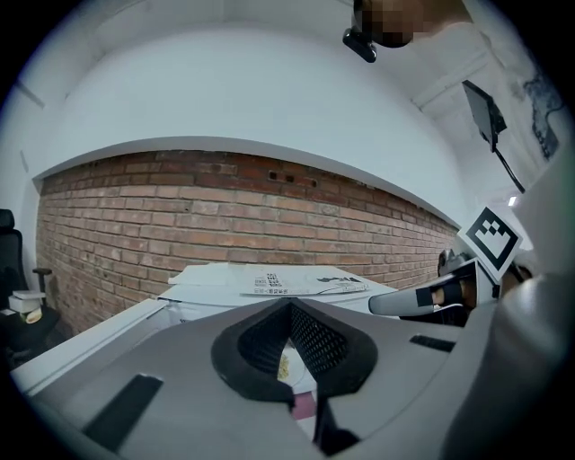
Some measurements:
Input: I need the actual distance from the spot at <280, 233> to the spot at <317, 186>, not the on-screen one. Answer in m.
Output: 0.285 meters
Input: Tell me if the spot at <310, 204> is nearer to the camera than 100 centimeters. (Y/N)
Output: Y
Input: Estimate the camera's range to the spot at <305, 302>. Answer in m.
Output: 0.098 meters
